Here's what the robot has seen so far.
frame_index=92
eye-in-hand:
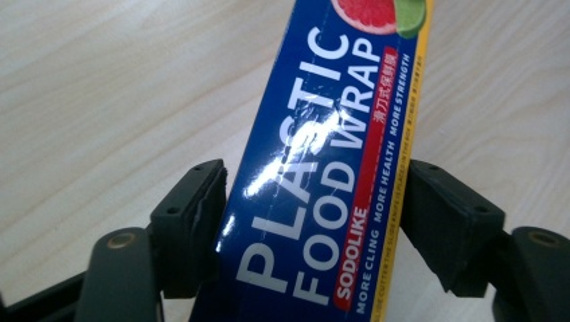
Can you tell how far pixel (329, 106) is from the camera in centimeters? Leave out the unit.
8.9
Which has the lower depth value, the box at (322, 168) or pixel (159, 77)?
box at (322, 168)
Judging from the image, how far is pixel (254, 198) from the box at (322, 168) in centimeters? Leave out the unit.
2.4
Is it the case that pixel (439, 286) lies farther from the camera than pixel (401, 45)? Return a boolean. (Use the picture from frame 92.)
True
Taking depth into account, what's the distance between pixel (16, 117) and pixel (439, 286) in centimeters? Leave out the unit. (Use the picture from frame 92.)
20.9
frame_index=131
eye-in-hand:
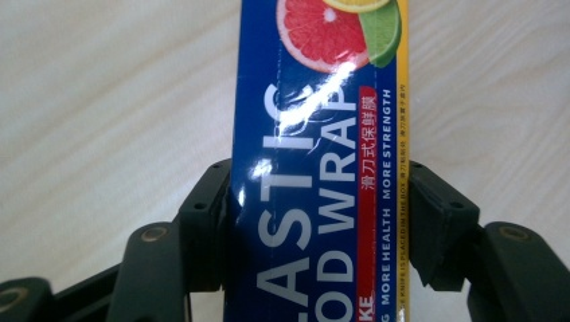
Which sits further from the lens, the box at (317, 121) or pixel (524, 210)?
pixel (524, 210)
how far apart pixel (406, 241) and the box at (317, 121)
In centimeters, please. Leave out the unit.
4.4
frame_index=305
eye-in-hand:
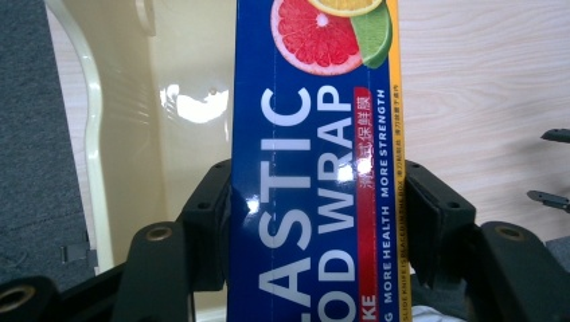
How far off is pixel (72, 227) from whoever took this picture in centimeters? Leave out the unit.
97.8
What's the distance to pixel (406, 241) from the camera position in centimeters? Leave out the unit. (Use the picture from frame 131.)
8.5
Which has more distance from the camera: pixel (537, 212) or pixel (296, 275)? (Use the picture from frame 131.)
pixel (537, 212)
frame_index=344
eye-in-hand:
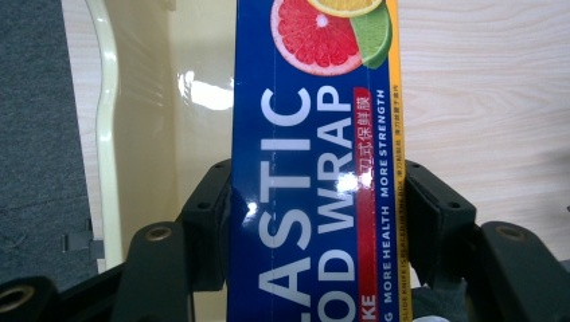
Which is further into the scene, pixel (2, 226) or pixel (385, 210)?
pixel (2, 226)
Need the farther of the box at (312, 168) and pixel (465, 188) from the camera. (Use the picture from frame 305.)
pixel (465, 188)
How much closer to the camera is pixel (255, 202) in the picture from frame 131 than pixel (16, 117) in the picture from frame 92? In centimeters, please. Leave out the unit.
4.8
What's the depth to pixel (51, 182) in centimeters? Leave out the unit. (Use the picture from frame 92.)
12.6
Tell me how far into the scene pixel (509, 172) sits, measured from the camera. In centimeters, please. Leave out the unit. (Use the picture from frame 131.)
14.5
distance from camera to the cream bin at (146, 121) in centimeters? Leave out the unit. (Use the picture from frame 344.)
23.3
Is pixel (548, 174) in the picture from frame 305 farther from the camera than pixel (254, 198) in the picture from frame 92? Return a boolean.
True
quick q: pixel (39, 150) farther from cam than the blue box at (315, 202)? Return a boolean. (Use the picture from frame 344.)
True
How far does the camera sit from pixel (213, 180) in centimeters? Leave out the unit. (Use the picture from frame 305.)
8.6
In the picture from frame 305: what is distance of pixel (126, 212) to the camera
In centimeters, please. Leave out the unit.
23.5
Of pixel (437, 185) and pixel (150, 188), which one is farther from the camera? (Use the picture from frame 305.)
pixel (150, 188)
